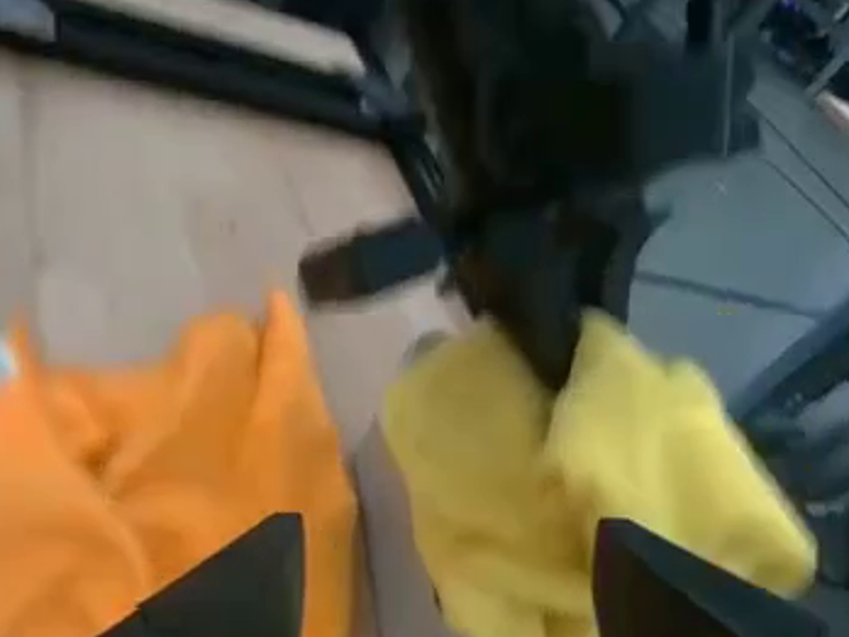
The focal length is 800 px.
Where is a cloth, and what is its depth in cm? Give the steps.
Location: (525, 462)
Edge pixels: (428, 569), (723, 412)
Apparent span = sqrt((723 - 428)**2 + (569 - 412)**2) = 334 px
True span ~ 12.9 cm
Distance = focal length * true span / apparent span = 800 * 12.9 / 334 = 30.9 cm
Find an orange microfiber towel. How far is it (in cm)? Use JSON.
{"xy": [113, 447], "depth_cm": 35.1}
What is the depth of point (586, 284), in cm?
29.4
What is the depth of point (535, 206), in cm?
26.9
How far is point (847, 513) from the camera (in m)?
2.325
